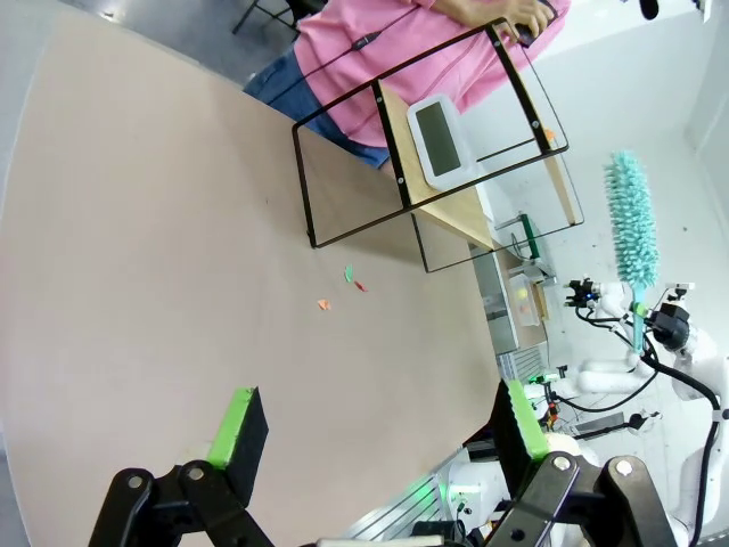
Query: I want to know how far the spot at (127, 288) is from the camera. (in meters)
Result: 0.298 m
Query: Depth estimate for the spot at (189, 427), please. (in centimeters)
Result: 31.2 cm
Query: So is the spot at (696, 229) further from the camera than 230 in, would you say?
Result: nope
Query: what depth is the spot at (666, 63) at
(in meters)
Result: 2.166 m
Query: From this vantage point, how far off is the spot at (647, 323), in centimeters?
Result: 72.0 cm
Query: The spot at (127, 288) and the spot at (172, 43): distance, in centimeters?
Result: 165.3 cm
